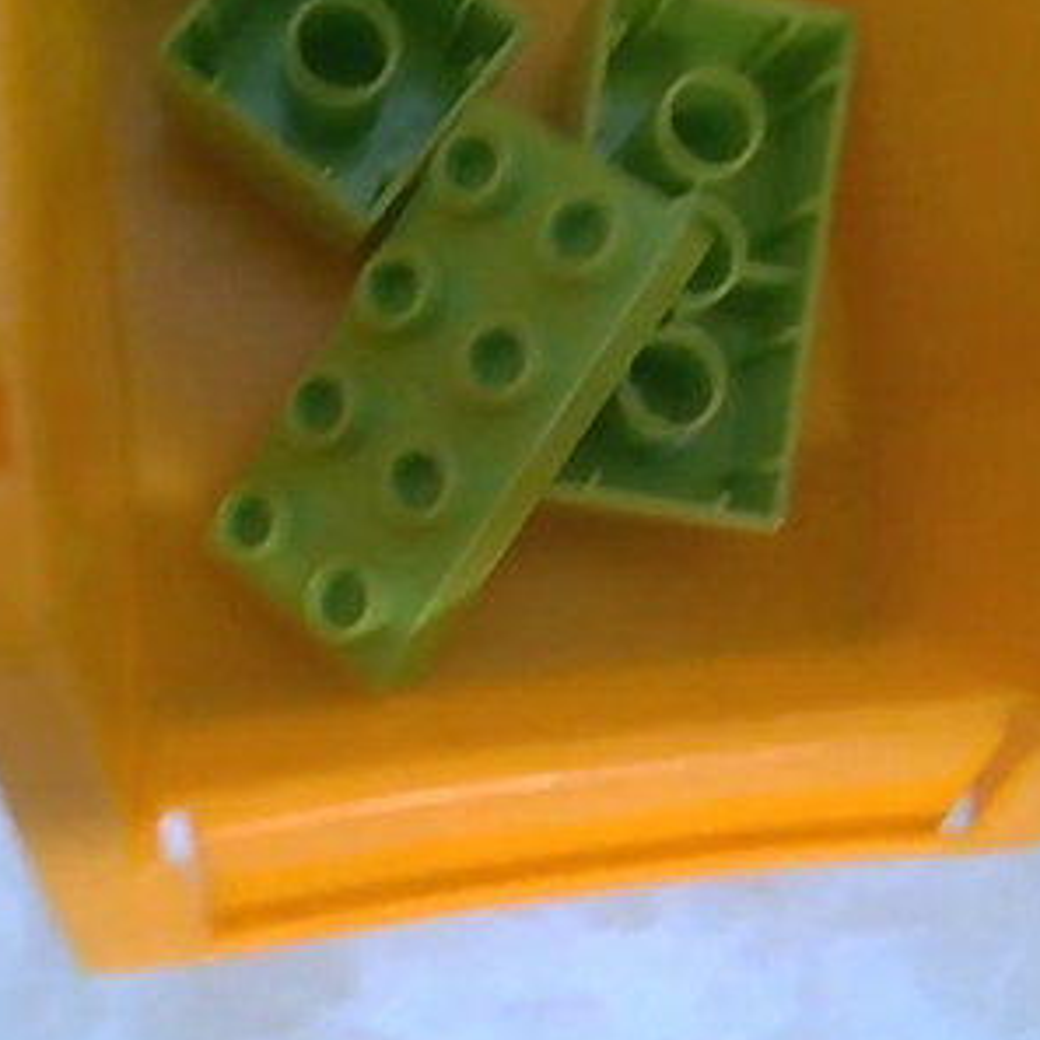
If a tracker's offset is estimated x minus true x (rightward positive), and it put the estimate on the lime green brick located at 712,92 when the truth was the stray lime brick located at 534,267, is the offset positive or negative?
positive

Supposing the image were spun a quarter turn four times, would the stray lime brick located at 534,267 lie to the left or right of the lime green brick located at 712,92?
left

